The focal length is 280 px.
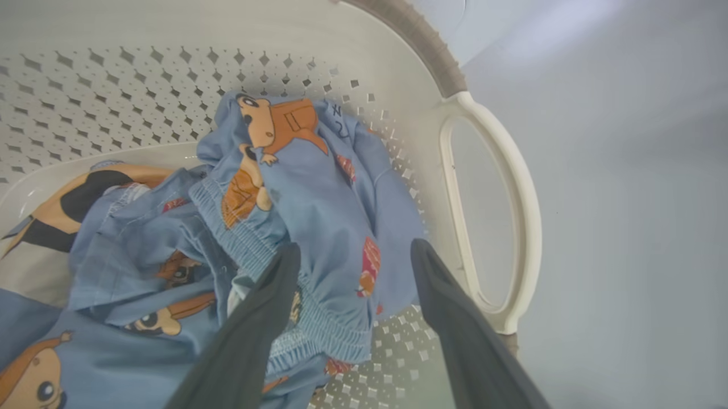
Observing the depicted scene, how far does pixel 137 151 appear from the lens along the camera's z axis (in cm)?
17.9

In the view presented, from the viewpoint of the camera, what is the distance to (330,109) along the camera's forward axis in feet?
0.49

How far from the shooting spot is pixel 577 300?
32.3cm

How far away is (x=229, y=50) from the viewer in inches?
5.11

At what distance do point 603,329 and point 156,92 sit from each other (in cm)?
49.4

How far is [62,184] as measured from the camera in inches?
6.41

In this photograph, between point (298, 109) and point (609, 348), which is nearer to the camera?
point (298, 109)

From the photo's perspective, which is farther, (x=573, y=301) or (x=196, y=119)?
(x=573, y=301)

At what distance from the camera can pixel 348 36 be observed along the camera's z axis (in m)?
0.13

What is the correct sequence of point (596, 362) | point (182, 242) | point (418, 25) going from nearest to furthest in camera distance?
1. point (418, 25)
2. point (182, 242)
3. point (596, 362)

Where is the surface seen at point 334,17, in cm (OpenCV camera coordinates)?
(-1.3, -7.9, 12.1)

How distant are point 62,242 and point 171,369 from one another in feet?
0.34

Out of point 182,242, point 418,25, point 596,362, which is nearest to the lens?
point 418,25

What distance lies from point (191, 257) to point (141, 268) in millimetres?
24

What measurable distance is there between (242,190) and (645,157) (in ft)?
1.83

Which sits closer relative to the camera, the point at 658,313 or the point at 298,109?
the point at 298,109

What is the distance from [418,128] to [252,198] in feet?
0.29

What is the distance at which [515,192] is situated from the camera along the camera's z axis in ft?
0.37

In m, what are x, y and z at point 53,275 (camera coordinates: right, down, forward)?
(-0.169, 0.042, 0.143)

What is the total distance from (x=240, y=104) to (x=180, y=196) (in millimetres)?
71

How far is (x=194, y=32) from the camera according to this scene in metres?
0.12

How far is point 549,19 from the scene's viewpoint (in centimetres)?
36.4

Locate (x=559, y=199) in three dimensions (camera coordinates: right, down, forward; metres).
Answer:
(0.234, 0.002, 0.330)
